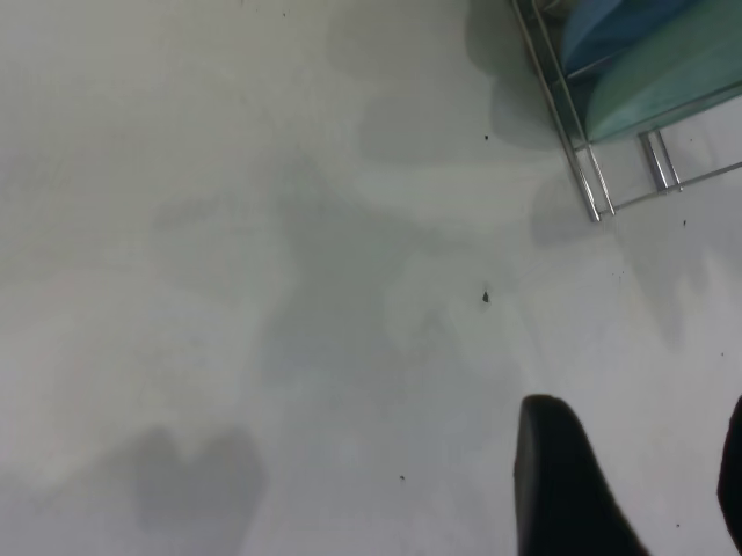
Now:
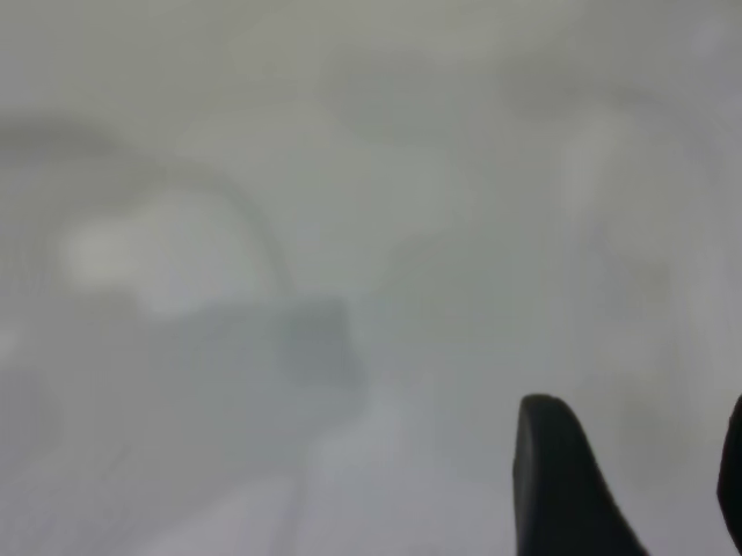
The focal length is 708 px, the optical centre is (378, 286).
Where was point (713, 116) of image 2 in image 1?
[407, 270]
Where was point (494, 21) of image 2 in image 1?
[100, 245]
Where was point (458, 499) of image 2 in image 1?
out of view
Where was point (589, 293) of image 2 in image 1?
[316, 515]
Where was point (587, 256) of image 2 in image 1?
[301, 473]
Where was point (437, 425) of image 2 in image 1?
out of view
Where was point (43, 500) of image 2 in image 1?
out of view
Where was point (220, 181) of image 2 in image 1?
out of view
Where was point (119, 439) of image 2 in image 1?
out of view
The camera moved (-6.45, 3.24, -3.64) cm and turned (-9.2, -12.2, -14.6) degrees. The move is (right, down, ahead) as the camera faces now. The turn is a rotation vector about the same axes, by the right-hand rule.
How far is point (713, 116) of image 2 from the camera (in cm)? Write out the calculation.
In image 1: (407, 270)
Lens distortion: small
With the camera's turn undone = (407, 270) rotated by (9.2, 12.2, 14.6) degrees = (580, 181)
Parallax in x = 580 - 713 = -133 px
Pixels from centre = 580 - 378 = 202 px
Depth = (focal length · move right - pixels from centre · move ahead) / parallax = (708 · (-6.45) - 202 · (-3.64)) / (-133) = (-4566.6 - (-735.28)) / (-133) = -3831.32 / (-133) = 28.8 cm
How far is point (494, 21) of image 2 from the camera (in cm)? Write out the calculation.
In image 1: (100, 245)
Lens distortion: small
With the camera's turn undone = (100, 245) rotated by (9.2, 12.2, 14.6) degrees = (289, 86)
Parallax in x = 289 - 494 = -205 px
Pixels from centre = 289 - 378 = -89 px
Depth = (focal length · move right - pixels from centre · move ahead) / parallax = (708 · (-6.45) - (-89) · (-3.64)) / (-205) = (-4566.6 - 323.96) / (-205) = -4890.56 / (-205) = 23.9 cm
